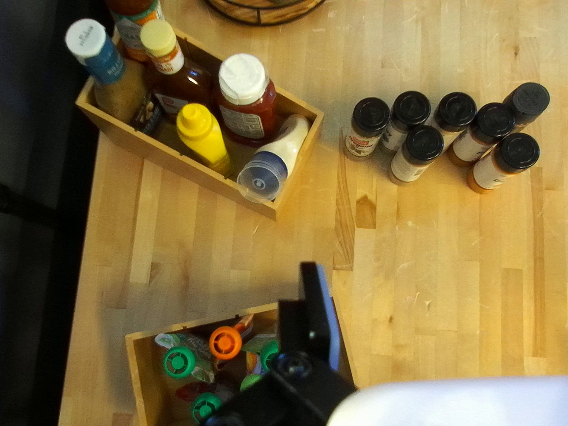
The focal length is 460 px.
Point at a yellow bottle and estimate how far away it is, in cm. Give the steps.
Pixel: (197, 124)
Endpoints: (194, 150), (220, 128)
Size in the image = √((220 − 194)² + (150 − 128)²) = 34 px
True size ≈ 4.0 cm
Distance = focal length × true size ÷ size in the image = 460 × 4.0 ÷ 34 = 54.1 cm
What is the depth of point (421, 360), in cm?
60.7
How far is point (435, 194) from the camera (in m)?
0.643
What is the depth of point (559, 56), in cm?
66.7
